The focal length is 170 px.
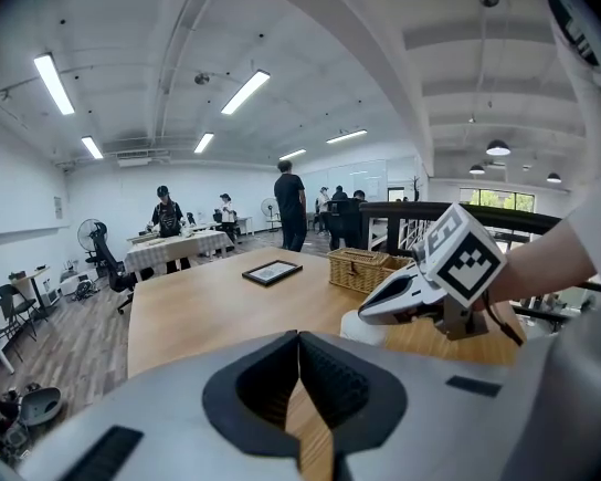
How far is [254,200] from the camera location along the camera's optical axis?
7040 millimetres

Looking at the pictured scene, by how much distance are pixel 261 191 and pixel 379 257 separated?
732.5cm

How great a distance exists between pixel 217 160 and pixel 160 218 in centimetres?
425.1

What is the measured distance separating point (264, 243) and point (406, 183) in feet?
16.348

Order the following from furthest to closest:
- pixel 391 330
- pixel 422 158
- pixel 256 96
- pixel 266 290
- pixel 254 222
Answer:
pixel 254 222
pixel 422 158
pixel 256 96
pixel 266 290
pixel 391 330

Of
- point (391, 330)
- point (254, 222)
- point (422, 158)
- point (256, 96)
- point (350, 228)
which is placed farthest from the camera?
point (254, 222)

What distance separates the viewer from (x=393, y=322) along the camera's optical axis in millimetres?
201

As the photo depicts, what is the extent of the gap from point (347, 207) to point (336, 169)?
14.280ft

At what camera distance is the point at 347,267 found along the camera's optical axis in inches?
20.50

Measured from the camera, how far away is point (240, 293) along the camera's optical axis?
0.538 meters

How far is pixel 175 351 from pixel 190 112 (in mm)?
5391

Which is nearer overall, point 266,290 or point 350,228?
point 266,290

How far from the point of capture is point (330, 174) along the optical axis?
594.2cm

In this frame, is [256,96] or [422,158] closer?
[256,96]

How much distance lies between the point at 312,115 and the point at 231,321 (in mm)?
5777

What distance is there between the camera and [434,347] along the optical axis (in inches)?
10.14

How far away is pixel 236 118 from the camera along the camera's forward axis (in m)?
4.227

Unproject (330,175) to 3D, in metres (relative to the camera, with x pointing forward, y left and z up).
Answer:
(5.945, -1.122, 2.418)

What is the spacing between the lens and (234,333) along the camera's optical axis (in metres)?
0.348

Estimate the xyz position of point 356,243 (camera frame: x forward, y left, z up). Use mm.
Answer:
(2212, -758, -42)

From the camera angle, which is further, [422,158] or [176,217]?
[422,158]

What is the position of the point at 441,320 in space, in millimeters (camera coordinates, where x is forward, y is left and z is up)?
(161, -177, -98)

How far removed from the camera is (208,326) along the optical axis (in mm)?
365
